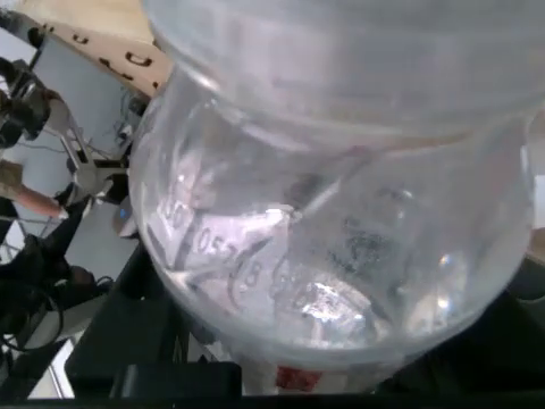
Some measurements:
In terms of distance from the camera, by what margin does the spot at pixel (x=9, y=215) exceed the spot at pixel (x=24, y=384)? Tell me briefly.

It's 1.728 m farther away.

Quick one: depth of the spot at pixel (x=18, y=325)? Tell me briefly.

That's 0.583 m.

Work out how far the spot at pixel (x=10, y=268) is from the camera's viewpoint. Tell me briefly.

Its depth is about 0.569 m.

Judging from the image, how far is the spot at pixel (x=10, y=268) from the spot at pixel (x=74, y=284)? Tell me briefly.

0.101 m

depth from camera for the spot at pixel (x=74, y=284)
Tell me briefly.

Approximately 0.631 m.

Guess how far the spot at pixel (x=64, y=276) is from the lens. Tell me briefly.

Roughly 0.621 m.

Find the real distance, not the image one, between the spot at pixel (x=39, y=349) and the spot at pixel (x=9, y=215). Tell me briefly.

The distance is about 2.189 m.

